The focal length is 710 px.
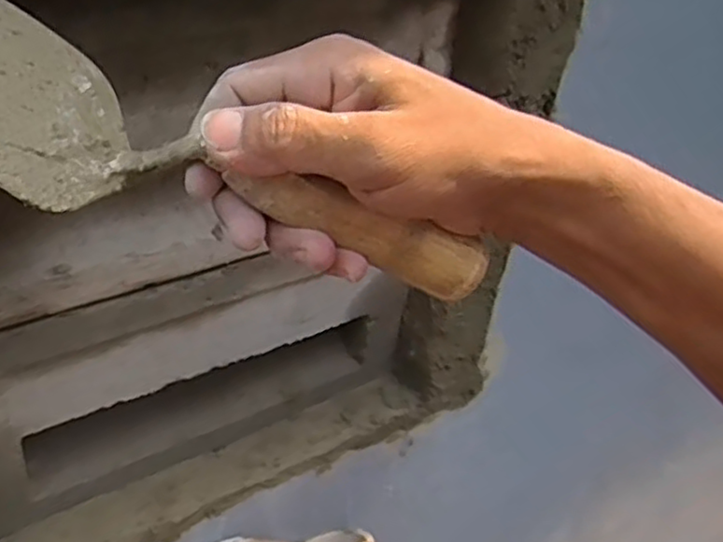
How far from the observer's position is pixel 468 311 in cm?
63.5

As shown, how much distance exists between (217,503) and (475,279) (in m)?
0.343

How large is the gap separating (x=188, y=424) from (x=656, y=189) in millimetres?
413

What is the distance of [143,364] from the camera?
0.500 m

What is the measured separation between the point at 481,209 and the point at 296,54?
0.094 meters

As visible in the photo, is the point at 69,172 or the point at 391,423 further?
the point at 391,423

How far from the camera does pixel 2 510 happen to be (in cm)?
48.0

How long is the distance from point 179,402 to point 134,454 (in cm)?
5.7

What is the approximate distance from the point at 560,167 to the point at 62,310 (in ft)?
1.011

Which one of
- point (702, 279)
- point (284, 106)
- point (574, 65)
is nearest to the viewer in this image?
point (284, 106)

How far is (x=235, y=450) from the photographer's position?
59.8 centimetres

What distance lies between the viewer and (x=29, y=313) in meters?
0.413

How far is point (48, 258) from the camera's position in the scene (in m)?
0.422

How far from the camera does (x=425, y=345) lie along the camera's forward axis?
65.4 centimetres

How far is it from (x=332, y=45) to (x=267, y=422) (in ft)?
1.344

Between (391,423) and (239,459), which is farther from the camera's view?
(391,423)

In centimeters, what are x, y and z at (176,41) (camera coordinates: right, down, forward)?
(-10.4, -12.7, 38.3)

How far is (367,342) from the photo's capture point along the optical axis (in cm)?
65.9

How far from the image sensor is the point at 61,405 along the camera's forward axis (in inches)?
18.60

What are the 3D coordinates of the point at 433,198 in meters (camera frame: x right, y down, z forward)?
(0.025, -0.026, 0.268)

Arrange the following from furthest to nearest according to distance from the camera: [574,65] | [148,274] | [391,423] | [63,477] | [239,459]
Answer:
[574,65], [391,423], [239,459], [63,477], [148,274]

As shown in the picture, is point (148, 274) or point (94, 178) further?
point (148, 274)

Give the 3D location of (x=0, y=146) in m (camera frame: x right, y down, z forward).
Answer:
(-0.131, -0.045, 0.239)
